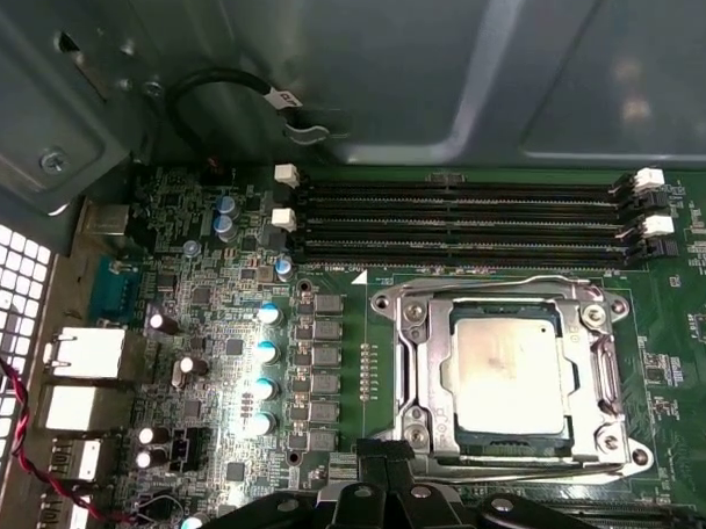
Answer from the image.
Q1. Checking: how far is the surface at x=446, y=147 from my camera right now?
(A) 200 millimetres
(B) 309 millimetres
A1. A

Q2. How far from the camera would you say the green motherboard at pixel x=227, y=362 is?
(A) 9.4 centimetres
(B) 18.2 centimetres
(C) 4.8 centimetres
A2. B

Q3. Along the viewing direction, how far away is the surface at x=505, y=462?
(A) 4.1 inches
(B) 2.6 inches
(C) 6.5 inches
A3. C

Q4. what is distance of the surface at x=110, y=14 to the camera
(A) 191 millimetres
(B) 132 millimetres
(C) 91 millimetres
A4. B

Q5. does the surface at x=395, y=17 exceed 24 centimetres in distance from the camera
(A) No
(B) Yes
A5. A

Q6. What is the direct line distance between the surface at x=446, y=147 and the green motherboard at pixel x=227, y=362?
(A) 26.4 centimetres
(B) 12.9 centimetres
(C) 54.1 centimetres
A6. B

